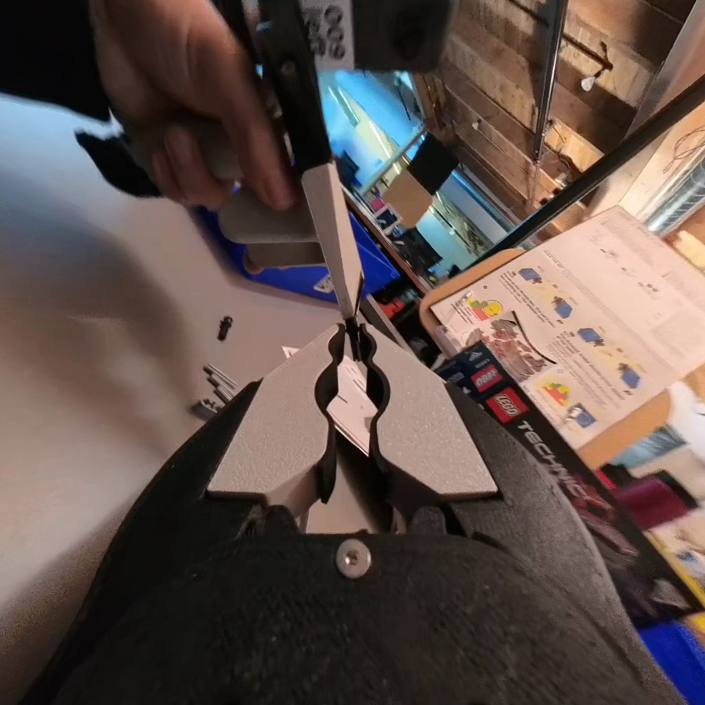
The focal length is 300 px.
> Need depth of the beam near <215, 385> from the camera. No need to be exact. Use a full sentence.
The z-distance from the camera to the beam near <215, 385> is 0.19 m.
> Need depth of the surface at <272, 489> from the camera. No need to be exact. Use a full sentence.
The z-distance from the camera to the surface at <272, 489> is 0.06 m.
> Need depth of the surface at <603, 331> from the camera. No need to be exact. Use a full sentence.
The z-distance from the camera to the surface at <603, 331> is 0.46 m.
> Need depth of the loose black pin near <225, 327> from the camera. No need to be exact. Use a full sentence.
The z-distance from the camera to the loose black pin near <225, 327> is 0.23 m.
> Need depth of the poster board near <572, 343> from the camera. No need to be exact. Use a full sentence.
The z-distance from the camera to the poster board near <572, 343> is 0.46 m.
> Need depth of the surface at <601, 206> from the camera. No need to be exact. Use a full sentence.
The z-distance from the camera to the surface at <601, 206> is 3.57 m.
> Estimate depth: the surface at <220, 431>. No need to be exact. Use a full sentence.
From the lens, the surface at <220, 431> is about 0.08 m away.
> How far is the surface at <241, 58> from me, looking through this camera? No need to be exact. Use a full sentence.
The z-distance from the camera to the surface at <241, 58> is 0.12 m.
